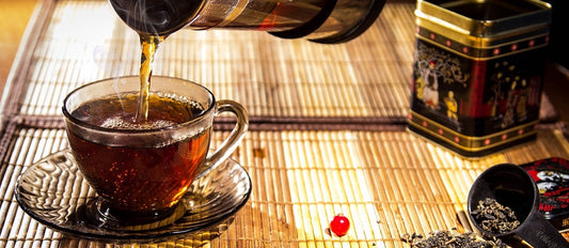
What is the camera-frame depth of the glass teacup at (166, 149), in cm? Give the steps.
Edge pixels: (65, 125), (248, 125)
Real span parallel to the image plane ≈ 11.0 cm
Apparent span = 248 - 65 = 183 px
Focal length ≈ 1320 px
Depth = focal length * real span / apparent span = 1320 * 11.0 / 183 = 79.3 cm
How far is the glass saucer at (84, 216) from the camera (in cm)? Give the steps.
Edge pixels: (14, 186), (249, 198)
Real span parallel to the image plane ≈ 14.4 cm
Apparent span = sqrt((249 - 14)^2 + (198 - 186)^2) = 235 px
Depth = focal length * real span / apparent span = 1320 * 14.4 / 235 = 80.9 cm
